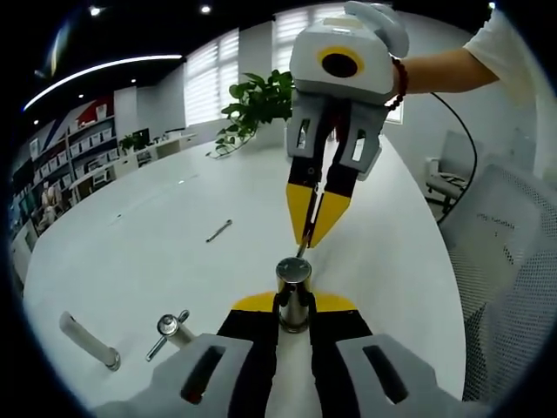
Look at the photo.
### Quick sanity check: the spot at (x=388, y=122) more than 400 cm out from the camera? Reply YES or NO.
NO

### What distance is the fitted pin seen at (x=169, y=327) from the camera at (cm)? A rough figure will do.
6 cm

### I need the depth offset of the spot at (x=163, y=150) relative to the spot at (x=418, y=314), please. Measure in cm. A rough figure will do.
269 cm

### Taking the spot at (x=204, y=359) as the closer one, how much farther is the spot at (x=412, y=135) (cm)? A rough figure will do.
168 cm

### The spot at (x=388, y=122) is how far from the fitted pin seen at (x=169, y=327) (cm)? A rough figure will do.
243 cm

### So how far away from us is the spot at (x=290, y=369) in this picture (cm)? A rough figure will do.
9 cm

